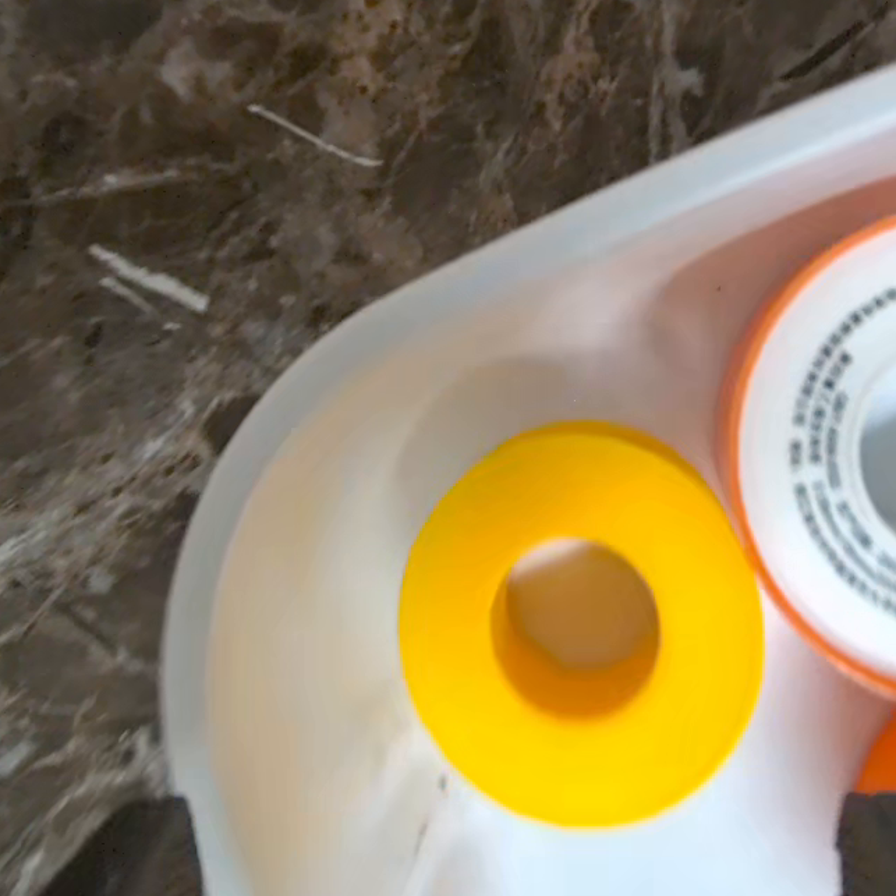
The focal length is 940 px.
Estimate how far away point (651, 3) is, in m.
0.174
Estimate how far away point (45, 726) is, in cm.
18.8
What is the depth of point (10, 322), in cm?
18.9
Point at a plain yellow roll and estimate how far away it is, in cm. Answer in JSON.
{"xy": [588, 748], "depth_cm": 14.9}
